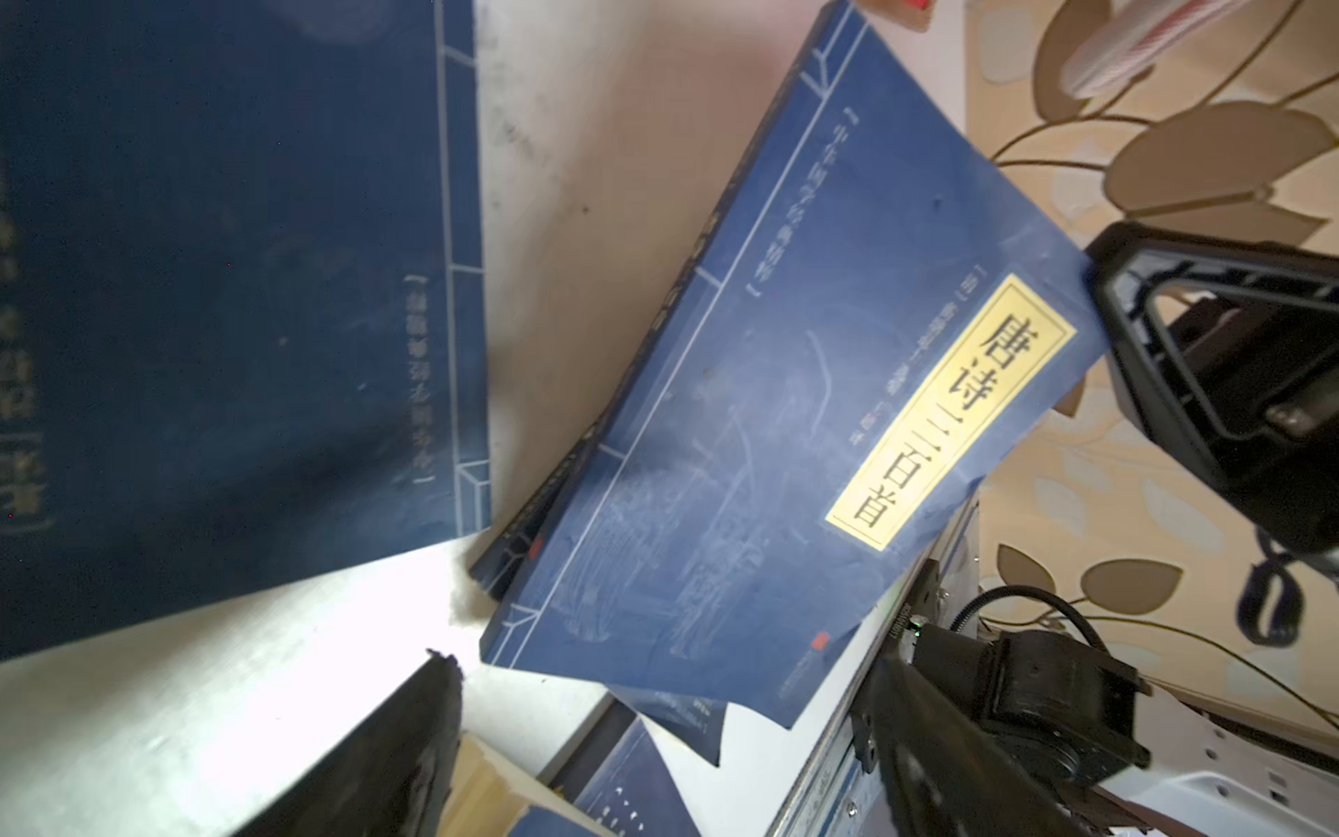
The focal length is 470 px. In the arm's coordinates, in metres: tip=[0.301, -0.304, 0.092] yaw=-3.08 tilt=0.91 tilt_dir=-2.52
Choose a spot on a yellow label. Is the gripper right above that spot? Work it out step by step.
Yellow label: at (1015, 335)
Going straight down, the gripper lands at: (512, 594)
Offset right in the picture ≈ 0.129 m
Offset up in the picture ≈ 0.072 m
Picture right, in the arm's axes = (cos(yaw), sin(yaw)) = (cos(-3.08), sin(-3.08)) = (-0.998, -0.062)
Picture up, in the arm's axes = (-sin(yaw), cos(yaw)) = (0.062, -0.998)
Move = offset right × picture right + offset up × picture up = 0.129 × (-0.998, -0.062) + 0.072 × (0.062, -0.998) = (-0.124, -0.080) m
New position = tip + move = (0.301, -0.304) + (-0.124, -0.080) = (0.177, -0.384) m
Distance to move = √((-0.124)² + (-0.080)²) = 0.148 m
Lined up (within 0.02 m)? 0.148 ≥ 0.02, so no
